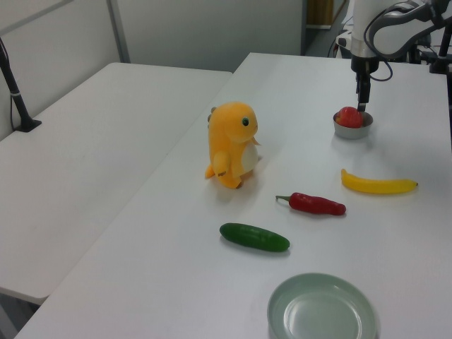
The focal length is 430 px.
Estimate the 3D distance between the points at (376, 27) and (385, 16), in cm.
3.5
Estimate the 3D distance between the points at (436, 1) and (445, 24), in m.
0.052
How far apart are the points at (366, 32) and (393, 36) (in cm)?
13.4
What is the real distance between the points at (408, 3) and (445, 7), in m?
0.142
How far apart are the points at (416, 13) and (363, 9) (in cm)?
15.8
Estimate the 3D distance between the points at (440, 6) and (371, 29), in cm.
15.6
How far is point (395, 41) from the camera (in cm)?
97.7
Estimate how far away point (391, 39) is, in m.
0.978
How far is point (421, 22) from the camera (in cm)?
93.4
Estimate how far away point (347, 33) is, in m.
1.193
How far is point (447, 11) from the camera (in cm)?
89.9
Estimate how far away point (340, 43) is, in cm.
119.6
